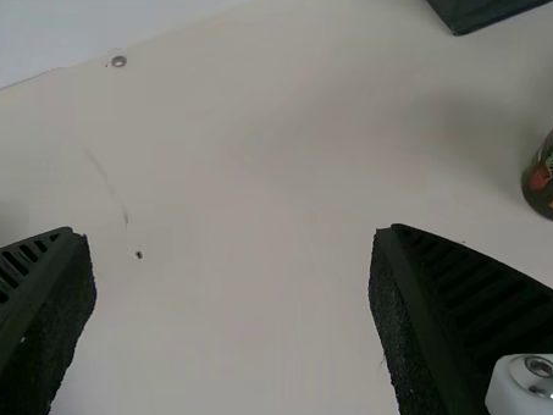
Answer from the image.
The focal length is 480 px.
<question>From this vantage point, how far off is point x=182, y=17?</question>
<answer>The camera is 18.9in from point x=182, y=17.</answer>
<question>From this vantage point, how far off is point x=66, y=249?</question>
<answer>The camera is 4.2in from point x=66, y=249.</answer>
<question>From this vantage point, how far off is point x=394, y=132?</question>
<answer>The camera is 16.9in from point x=394, y=132.</answer>
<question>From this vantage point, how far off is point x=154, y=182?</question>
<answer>The camera is 16.3in from point x=154, y=182.</answer>
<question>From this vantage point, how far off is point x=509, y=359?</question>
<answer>The camera is 2.8in from point x=509, y=359.</answer>
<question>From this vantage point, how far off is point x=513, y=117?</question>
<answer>The camera is 17.0in from point x=513, y=117.</answer>
